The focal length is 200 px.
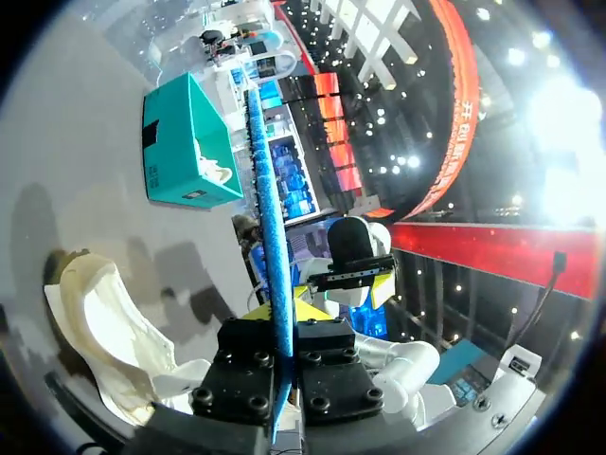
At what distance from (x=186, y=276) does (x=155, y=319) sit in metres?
0.166

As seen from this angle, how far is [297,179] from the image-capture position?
6.544 m

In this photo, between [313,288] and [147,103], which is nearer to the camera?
[313,288]

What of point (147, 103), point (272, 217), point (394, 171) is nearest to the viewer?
point (272, 217)

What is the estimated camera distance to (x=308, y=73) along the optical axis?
5700mm

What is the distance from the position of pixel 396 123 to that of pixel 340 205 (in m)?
3.207

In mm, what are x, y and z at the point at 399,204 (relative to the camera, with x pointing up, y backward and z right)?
(690, -5495, 3093)

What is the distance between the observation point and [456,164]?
3111 millimetres

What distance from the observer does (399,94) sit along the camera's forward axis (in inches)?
156.07

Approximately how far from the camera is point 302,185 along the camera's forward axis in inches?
257.52

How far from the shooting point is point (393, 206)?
227.97 inches

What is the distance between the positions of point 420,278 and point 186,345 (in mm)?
6476

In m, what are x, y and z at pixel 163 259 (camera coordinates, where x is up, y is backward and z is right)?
(-0.068, -0.353, -0.282)

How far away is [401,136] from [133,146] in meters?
5.830

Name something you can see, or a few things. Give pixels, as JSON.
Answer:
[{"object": "shoe", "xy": [104, 332]}, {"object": "insole", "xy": [268, 190]}]

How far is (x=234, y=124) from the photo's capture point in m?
4.696

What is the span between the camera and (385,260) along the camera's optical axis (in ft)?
0.856

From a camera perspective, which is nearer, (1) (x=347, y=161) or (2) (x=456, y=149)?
(2) (x=456, y=149)
